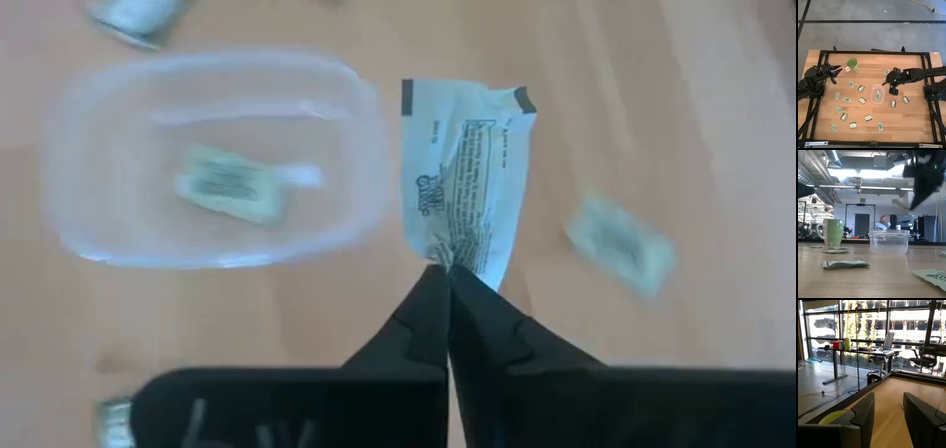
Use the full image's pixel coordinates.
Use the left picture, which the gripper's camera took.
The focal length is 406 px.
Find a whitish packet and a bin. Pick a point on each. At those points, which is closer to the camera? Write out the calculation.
Whitish packet: pixel (463, 186), depth ≈ 10.8 cm
Bin: pixel (113, 174), depth ≈ 21.8 cm
Depths: 10.8 < 21.8
Closer to the camera: whitish packet
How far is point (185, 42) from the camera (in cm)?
23.5
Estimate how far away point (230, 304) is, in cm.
21.6
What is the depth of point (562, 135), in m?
0.253
